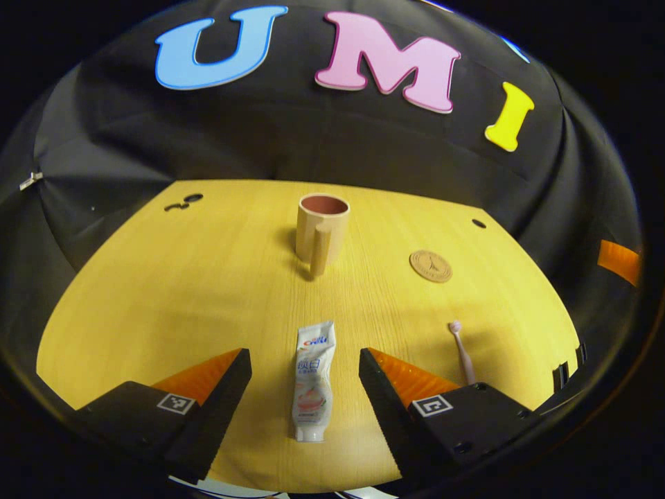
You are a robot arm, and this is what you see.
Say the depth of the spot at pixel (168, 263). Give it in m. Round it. Approx. 0.31 meters
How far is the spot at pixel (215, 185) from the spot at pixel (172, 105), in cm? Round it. Approx. 31 centimeters
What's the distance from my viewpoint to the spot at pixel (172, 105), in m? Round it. Approx. 0.33 meters
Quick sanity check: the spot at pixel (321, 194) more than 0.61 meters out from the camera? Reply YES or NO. NO
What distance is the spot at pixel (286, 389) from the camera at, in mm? Approx. 193 millimeters
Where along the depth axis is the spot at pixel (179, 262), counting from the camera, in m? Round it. Approx. 0.31 meters
